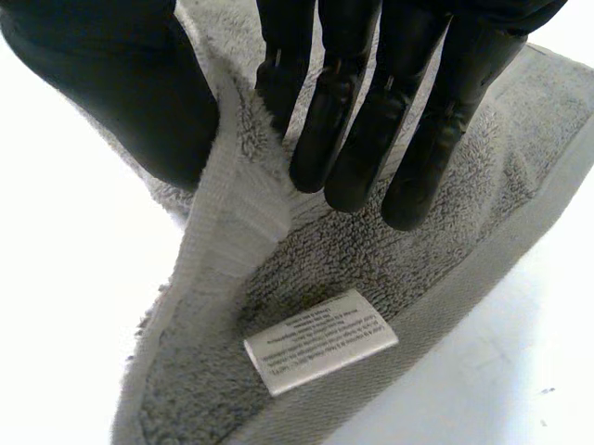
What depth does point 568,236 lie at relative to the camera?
18.6 cm

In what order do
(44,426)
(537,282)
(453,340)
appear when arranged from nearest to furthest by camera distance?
(44,426) < (453,340) < (537,282)

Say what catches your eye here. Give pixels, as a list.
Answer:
- towel (224, 213)
- white care label (320, 342)

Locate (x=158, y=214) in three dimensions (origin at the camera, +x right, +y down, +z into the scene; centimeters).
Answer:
(-6.0, -0.2, 16.2)

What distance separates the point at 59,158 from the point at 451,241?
0.609ft

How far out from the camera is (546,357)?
5.87 inches

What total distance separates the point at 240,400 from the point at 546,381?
0.393ft

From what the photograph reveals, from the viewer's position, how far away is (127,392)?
0.124 meters

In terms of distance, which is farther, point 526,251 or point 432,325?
point 526,251

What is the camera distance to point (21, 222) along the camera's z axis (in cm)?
15.3

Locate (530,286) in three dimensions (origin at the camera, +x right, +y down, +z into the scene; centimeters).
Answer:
(11.0, 3.1, 16.8)

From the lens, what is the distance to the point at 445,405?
13.3 cm

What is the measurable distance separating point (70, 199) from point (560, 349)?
221mm

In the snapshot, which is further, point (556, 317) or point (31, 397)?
point (556, 317)

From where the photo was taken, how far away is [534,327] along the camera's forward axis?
156mm

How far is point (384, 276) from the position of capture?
150 millimetres

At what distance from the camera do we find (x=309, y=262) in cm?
14.9

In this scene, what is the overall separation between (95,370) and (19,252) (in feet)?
0.197
